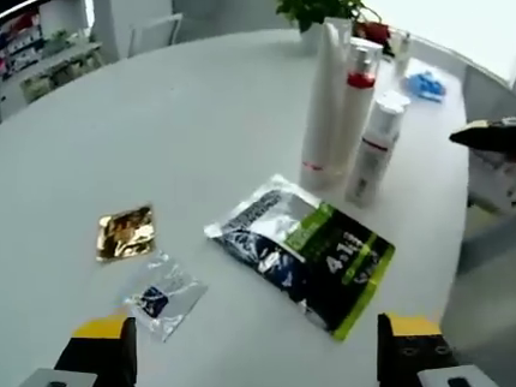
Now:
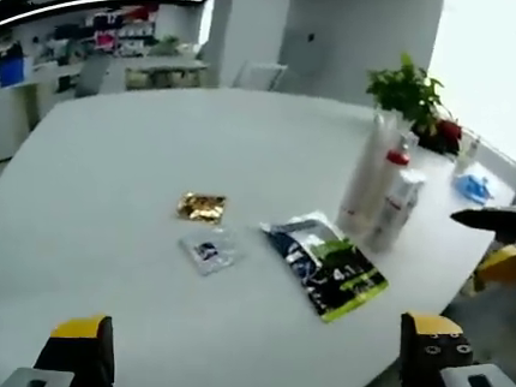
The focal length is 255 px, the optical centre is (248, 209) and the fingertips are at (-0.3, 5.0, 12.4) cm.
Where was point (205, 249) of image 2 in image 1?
[150, 299]
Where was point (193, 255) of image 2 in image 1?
[139, 316]
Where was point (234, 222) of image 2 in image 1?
[173, 242]
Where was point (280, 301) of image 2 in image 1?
[269, 335]
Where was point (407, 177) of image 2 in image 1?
[388, 106]
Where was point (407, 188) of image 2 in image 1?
[391, 120]
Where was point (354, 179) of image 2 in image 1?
[314, 125]
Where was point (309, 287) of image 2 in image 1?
[301, 300]
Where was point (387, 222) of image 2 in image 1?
[371, 170]
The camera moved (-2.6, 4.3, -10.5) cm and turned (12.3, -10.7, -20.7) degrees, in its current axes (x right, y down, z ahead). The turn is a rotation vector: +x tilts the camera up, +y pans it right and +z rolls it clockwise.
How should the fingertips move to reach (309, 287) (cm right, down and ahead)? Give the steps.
Match in image 1: (301, 300)
Lens distortion: small
Without the rotation = (301, 300) rotated by (-12.3, 10.7, 20.7) degrees = (308, 399)
Disparity in y = 399 - 287 = 112 px
Pixels from centre = 399 - 209 = 190 px
Depth = (focal length · move down - pixels from centre · move ahead) / disparity = (255 · 4.3 - 190 · (-10.5)) / 112 = (1096.5 - (-1995)) / 112 = 3091.5 / 112 = 27.6 cm
Right of the camera ≈ 6.9 cm
Down from the camera ≈ 9.0 cm
Offset = (right, down, depth) - fingertips = (6.9, 9.0, 27.6) - (-0.3, 5.0, 12.4) = (7.2, 4.0, 15.2) cm
Between the fingers? no
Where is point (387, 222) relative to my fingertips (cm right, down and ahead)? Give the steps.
Match in image 1: (371, 170)
Lens distortion: large, but it mostly cancels out here
Without the rotation = (371, 170) rotated by (-12.3, 10.7, 20.7) degrees = (434, 284)
Disparity in y = 284 - 222 = 62 px
Pixels from centre = 284 - 209 = 75 px
Depth = (focal length · move down - pixels from centre · move ahead) / disparity = (255 · 4.3 - 75 · (-10.5)) / 62 = (1096.5 - (-787.5)) / 62 = 1884 / 62 = 30.4 cm
Right of the camera ≈ 18.4 cm
Down from the camera ≈ 1.8 cm
Offset = (right, down, depth) - fingertips = (18.4, 1.8, 30.4) - (-0.3, 5.0, 12.4) = (18.7, -3.2, 18.0) cm
Between the fingers? no
